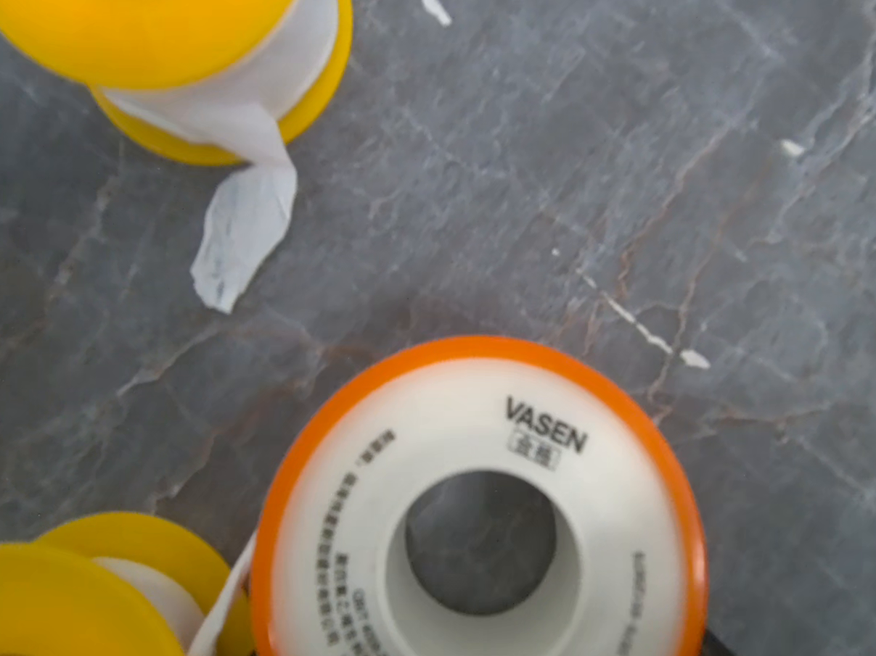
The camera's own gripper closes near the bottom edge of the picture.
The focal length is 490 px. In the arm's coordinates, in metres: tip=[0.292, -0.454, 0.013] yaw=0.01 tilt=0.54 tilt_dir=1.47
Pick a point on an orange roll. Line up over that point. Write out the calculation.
Orange roll: pixel (474, 442)
Spot straight below the gripper: (486, 638)
Error right in the picture ≈ -0.004 m
Error up in the picture ≈ 0.038 m
Picture right, in the arm's axes = (cos(yaw), sin(yaw)) = (cos(0.01), sin(0.01)) = (1.000, 0.010)
Picture up, in the arm's axes = (-sin(yaw), cos(yaw)) = (-0.010, 1.000)
Move = error right × picture right + error up × picture up = -0.004 × (1.000, 0.010) + 0.038 × (-0.010, 1.000) = (-0.004, 0.038) m
New position = tip + move = (0.292, -0.454) + (-0.004, 0.038) = (0.288, -0.416) m
Distance to move = √((-0.004)² + 0.038²) = 0.038 m
Lined up before the move (within 0.02 m)? 0.038 ≥ 0.02, so no
